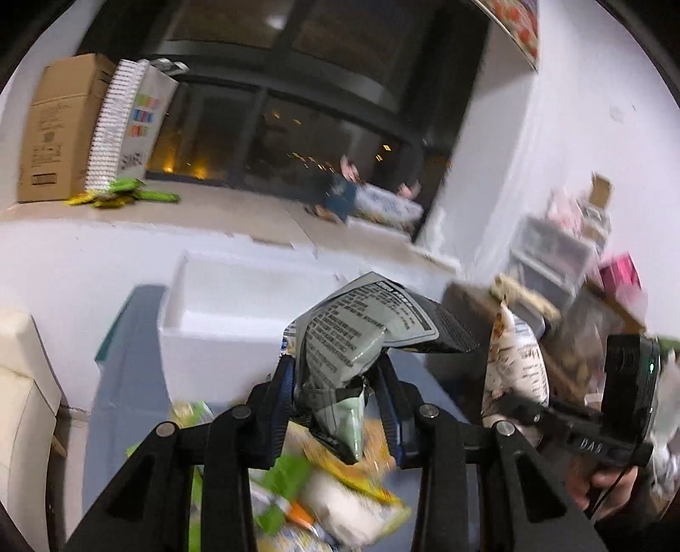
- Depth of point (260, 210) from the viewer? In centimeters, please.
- About 70.4 cm.
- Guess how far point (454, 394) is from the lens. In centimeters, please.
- About 122.2 cm.
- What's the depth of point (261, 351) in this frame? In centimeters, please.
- About 26.9 cm.
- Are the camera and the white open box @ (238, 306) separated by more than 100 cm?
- No.
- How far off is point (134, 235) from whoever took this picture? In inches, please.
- About 15.2 in.
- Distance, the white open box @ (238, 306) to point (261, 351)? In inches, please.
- About 8.3 in.
